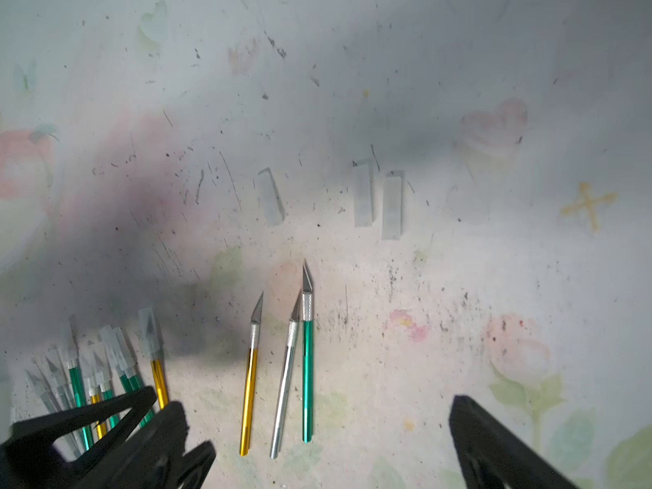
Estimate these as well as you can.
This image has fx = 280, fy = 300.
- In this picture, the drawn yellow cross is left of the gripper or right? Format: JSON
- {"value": "right"}
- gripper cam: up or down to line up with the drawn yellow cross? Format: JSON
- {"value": "up"}
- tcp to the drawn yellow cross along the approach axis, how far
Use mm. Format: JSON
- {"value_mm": 98}
